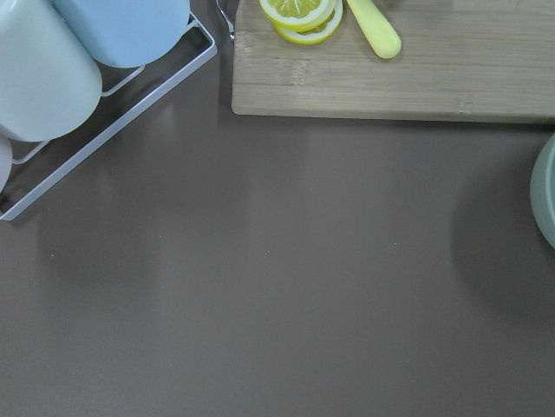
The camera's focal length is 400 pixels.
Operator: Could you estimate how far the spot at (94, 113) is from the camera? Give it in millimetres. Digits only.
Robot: 338
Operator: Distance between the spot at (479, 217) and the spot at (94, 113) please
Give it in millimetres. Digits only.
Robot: 331
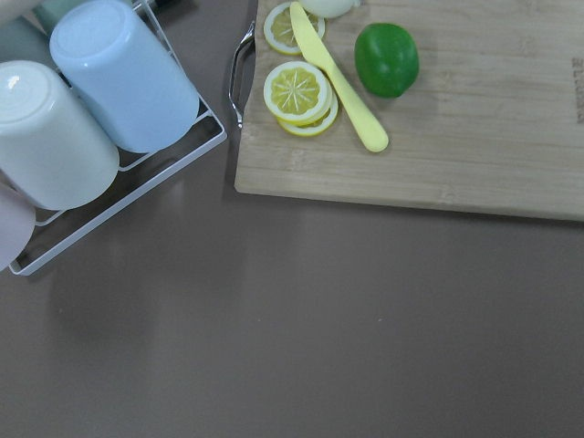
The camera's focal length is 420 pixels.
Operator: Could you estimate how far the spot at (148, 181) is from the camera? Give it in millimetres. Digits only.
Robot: 365
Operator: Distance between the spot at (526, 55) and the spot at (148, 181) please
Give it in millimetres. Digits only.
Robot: 329
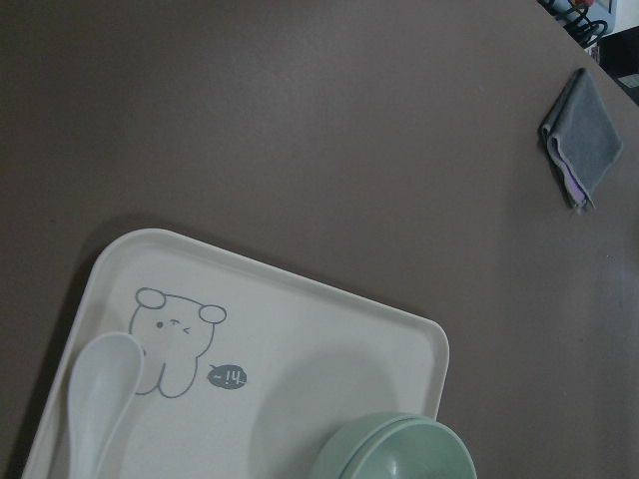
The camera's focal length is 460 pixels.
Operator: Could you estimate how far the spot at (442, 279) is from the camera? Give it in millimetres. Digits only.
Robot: 431
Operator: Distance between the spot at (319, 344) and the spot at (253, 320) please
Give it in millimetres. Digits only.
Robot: 61
